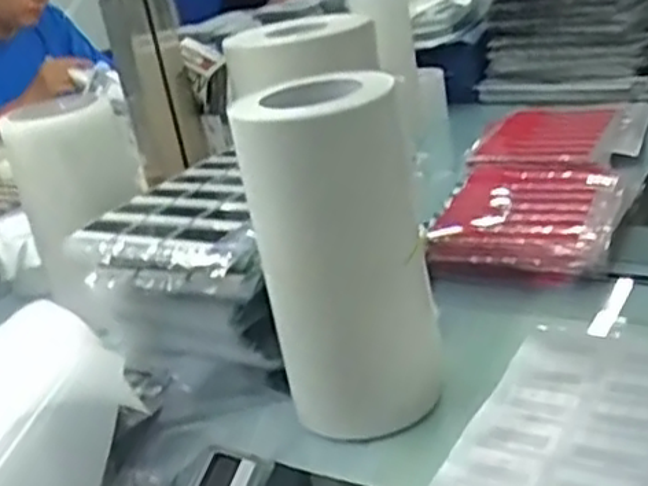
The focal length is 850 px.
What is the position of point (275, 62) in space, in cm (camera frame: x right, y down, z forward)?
(-6.2, -23.1, 108.5)

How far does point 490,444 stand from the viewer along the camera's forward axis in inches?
23.88

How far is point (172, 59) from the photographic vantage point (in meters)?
1.092

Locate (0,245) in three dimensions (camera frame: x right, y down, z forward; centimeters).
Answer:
(-41.2, 0.3, 108.4)

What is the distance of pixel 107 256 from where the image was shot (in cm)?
76.6

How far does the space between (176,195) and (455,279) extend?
1.009 ft

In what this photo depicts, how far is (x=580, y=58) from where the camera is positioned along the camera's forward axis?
2.090 meters

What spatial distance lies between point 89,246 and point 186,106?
1.214ft

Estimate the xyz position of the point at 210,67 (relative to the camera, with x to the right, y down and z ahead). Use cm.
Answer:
(-14.9, -23.1, 111.8)

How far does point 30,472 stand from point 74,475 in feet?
0.127

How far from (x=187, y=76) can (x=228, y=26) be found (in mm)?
978

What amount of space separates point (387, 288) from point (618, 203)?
1.601 feet

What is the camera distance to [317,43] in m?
1.051

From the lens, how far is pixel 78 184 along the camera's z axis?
2.933 feet

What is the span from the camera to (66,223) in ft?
2.996

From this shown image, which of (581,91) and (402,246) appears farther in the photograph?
(581,91)

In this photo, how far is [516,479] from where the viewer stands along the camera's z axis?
0.568 meters

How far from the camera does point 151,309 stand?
78.1cm

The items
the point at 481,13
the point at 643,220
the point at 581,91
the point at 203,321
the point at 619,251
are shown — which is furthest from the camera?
the point at 481,13

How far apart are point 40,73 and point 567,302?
53.83 inches

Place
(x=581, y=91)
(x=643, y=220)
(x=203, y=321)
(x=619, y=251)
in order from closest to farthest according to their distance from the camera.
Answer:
(x=203, y=321), (x=619, y=251), (x=643, y=220), (x=581, y=91)

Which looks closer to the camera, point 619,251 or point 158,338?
point 158,338

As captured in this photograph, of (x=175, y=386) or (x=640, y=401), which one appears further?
(x=175, y=386)
